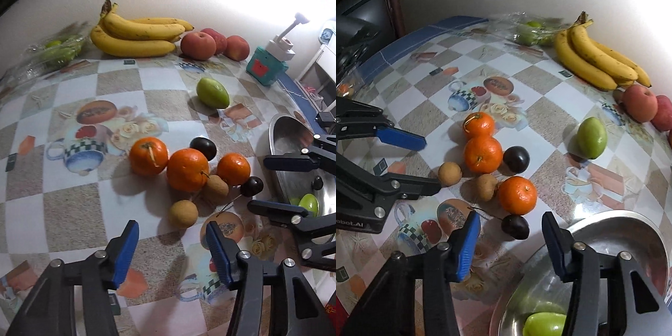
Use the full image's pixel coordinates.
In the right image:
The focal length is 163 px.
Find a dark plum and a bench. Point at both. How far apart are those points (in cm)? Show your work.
Dark plum: at (515, 226), depth: about 13.7 cm
Bench: at (549, 109), depth: about 21.3 cm
Gap in the image plane: about 14.9 cm
Depth gap = 21.3 - 13.7 = 7.6 cm
Distance = sqrt(gap in the image plane^2 + depth gap^2) = sqrt(14.9^2 + 7.6^2) = 16.7 cm
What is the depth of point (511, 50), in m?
0.273
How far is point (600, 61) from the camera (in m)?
0.203
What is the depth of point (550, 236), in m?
0.096
